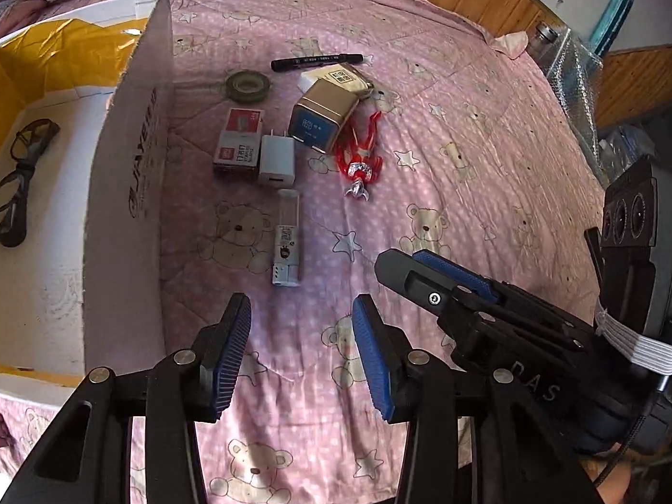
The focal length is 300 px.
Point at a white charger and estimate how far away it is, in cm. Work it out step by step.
Position in the image: (277, 149)
Edge pixels: (260, 159), (294, 162)
Size in pixels = √((294 - 260)² + (162 - 159)²) = 34 px
Physical size ≈ 2.9 cm
Distance from the camera = focal length · physical size / size in pixels = 300 · 2.9 / 34 = 25.6 cm
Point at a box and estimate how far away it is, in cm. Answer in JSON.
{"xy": [238, 149], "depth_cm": 24.6}
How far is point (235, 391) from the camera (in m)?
0.173
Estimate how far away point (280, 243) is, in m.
0.227
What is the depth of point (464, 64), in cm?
46.2
